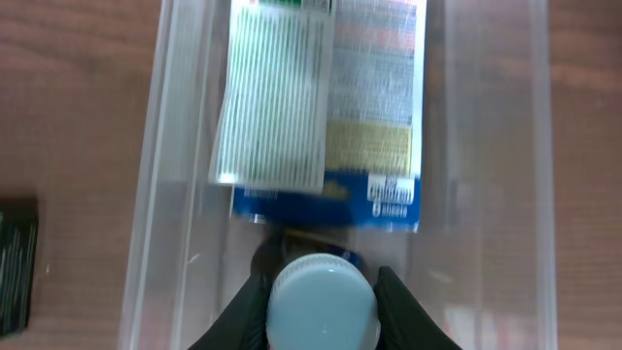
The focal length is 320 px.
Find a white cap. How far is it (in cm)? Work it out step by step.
Pixel: (323, 309)
Edges: (269, 301), (375, 301)
Size in pixels = 375 − 269 = 106 px
Actual size ≈ 2.6 cm
Distance from the camera = focal length × actual size / size in pixels = 320 × 2.6 / 106 = 7.8 cm
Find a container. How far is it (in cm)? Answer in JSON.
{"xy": [473, 265], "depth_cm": 20.2}
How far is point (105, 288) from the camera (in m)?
0.18
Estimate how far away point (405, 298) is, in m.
0.07
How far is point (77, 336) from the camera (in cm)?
17.3
